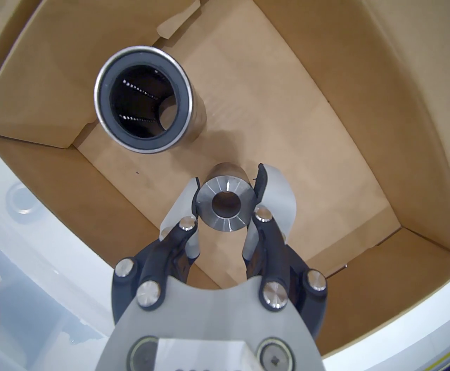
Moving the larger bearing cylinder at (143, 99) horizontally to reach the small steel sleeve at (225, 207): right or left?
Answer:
right
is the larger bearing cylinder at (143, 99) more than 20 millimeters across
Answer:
Yes.
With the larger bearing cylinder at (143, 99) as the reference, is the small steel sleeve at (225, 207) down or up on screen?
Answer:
down
